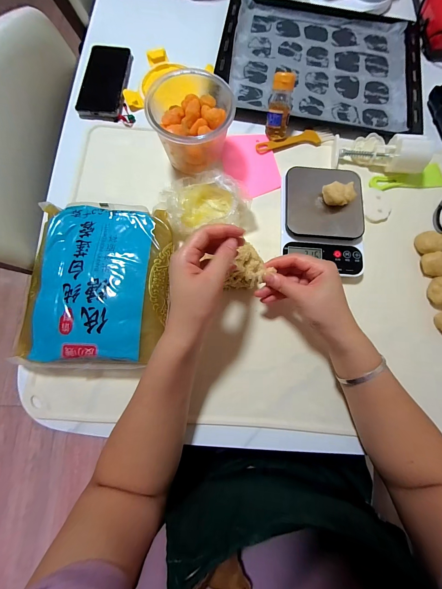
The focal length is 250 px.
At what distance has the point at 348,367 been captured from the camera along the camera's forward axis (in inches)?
12.59

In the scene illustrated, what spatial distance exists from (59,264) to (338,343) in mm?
383

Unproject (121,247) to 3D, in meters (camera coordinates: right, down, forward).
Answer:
(-0.140, -0.066, 0.354)

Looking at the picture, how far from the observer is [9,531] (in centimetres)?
99.6

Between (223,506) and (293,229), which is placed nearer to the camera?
(223,506)

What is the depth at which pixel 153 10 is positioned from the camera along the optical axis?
0.521 m

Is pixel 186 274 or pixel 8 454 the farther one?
pixel 8 454

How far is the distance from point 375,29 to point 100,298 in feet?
2.501

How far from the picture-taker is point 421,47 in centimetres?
49.9

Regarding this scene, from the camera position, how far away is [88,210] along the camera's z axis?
374mm

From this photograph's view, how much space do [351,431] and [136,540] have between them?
0.934 ft

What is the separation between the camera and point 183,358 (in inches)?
10.83

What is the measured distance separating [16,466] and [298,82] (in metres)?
1.485

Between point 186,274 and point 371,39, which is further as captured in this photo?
point 371,39

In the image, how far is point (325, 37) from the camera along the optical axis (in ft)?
1.660

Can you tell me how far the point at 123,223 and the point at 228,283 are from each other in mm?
175

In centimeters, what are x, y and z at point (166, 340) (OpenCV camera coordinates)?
(-5.9, 4.8, 27.6)

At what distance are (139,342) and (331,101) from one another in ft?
1.831

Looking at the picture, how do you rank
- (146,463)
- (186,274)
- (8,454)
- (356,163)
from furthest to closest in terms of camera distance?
1. (8,454)
2. (356,163)
3. (146,463)
4. (186,274)

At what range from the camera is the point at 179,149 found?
36.7cm

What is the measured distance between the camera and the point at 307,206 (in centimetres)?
39.4

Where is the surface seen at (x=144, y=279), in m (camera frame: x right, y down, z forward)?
(-0.104, -0.021, 0.346)

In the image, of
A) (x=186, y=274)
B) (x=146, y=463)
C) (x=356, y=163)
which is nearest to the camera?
(x=186, y=274)
